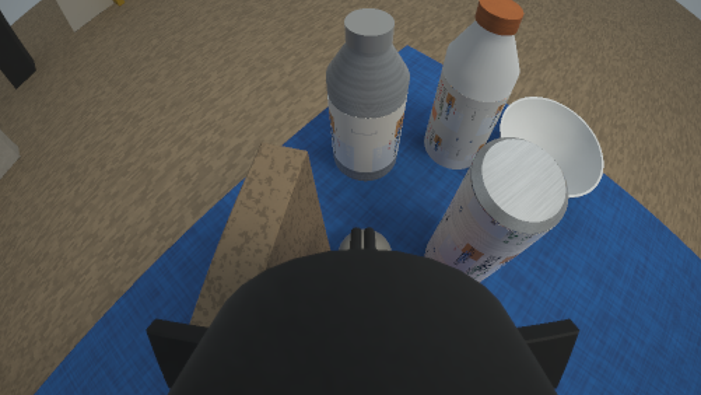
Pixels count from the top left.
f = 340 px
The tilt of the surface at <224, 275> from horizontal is 0°.
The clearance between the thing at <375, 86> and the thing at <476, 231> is 6.9cm.
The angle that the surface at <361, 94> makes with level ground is 61°.
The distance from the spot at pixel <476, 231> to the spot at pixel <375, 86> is 10.7cm.
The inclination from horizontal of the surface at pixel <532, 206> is 0°.
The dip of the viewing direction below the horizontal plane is 64°.
